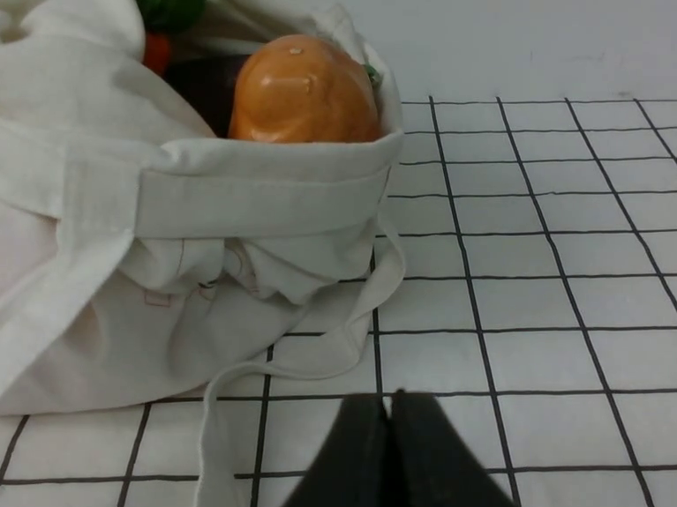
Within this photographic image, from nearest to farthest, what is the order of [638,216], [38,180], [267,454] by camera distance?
1. [38,180]
2. [267,454]
3. [638,216]

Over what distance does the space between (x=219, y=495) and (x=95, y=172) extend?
123 millimetres

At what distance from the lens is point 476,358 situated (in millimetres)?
358

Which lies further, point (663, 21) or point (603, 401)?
point (663, 21)

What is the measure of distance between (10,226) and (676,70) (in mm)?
461

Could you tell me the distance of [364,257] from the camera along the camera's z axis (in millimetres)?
369

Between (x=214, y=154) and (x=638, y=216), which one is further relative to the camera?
(x=638, y=216)

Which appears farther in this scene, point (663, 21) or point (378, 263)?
point (663, 21)

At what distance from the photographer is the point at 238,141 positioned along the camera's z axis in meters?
0.277

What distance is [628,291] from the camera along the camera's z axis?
39.5cm

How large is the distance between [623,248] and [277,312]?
0.192 metres

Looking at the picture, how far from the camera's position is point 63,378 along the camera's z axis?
31.3 centimetres

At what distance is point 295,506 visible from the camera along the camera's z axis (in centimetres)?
8.5

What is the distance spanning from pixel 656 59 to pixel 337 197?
343 mm

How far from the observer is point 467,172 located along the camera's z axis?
1.614 ft

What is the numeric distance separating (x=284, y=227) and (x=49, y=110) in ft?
0.311

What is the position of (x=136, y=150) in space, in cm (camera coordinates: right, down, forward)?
(-6.6, -3.4, 26.4)

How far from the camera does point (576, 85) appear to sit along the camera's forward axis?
57.0 centimetres

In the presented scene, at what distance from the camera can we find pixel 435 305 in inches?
15.32

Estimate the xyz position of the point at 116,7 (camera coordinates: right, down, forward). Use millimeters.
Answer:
(-89, -99, 325)

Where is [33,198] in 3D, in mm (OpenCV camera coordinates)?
(-104, -19, 277)

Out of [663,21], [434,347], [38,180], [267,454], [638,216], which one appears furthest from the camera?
[663,21]

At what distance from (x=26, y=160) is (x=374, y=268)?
0.610ft
